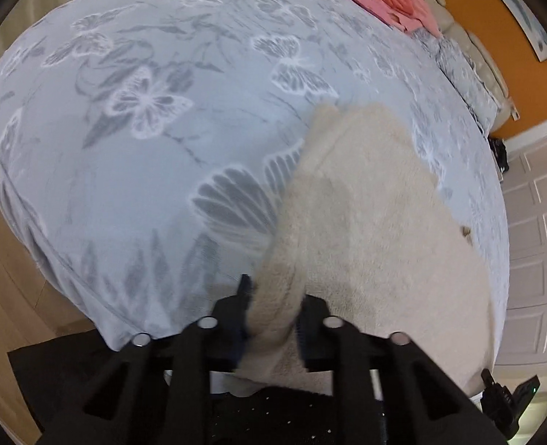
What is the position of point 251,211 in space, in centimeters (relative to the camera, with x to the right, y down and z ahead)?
(-1.5, -0.7, 14.9)

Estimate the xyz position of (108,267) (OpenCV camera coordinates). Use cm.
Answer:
(-9.9, 2.7, 10.6)

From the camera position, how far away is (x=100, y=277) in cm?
10.3

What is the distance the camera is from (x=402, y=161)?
0.633 ft

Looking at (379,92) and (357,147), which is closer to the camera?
(357,147)

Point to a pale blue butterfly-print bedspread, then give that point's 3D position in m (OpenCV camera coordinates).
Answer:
[144,138], at (-0.089, -0.058, 0.129)

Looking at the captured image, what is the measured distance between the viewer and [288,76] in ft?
0.642

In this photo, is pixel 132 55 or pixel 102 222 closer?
pixel 102 222

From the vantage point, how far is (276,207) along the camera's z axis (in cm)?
15.7

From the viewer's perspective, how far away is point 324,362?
0.218 feet

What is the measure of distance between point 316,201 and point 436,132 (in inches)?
16.69

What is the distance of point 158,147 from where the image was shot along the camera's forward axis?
5.20 inches

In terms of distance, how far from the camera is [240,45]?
18.3 cm

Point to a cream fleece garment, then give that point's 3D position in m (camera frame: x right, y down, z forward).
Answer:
(372,219), at (0.076, -0.003, 0.160)

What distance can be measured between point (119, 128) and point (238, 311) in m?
0.146

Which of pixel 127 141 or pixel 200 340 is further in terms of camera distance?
pixel 127 141

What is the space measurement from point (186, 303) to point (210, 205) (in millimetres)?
63

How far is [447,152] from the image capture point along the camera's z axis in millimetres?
354

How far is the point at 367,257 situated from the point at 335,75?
0.742ft
